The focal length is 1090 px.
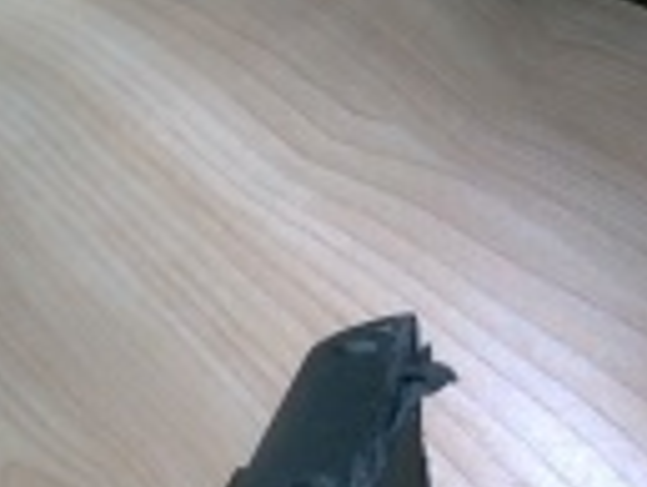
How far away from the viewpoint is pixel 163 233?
0.309 m

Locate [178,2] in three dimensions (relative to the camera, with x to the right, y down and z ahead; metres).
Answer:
(-0.045, -0.078, 0.380)

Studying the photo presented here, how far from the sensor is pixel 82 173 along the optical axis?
0.341 metres

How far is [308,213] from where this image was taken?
29.1 cm

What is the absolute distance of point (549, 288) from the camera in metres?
0.242

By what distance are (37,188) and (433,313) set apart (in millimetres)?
146

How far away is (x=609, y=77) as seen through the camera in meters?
0.277

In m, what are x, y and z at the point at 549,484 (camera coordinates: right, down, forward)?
(0.045, 0.048, 0.211)

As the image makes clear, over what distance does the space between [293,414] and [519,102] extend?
211mm

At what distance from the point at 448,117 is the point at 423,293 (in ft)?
0.190

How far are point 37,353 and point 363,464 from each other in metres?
0.233

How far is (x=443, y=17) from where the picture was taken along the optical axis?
320 millimetres

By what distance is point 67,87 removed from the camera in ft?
1.225

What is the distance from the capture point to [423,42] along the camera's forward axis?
1.040 feet

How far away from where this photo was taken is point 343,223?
0.283 meters

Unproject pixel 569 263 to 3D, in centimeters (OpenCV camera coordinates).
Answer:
(5.6, 0.4, 24.5)

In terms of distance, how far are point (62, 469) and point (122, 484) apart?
1.9 cm
